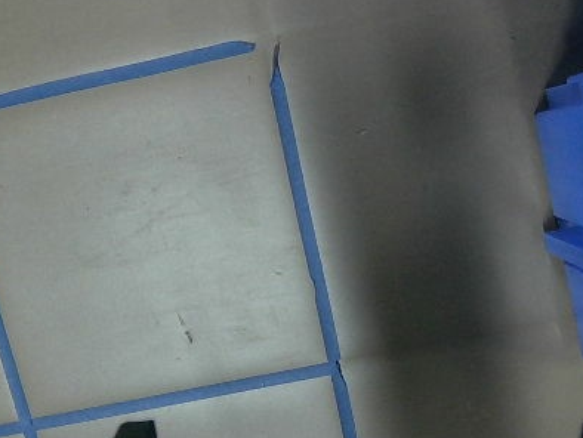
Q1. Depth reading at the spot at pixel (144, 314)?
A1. The spot at pixel (144, 314) sits about 503 mm away.

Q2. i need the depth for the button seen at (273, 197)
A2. The camera can't see the button from here.

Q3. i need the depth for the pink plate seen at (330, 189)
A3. No pink plate in view, so I can't say.

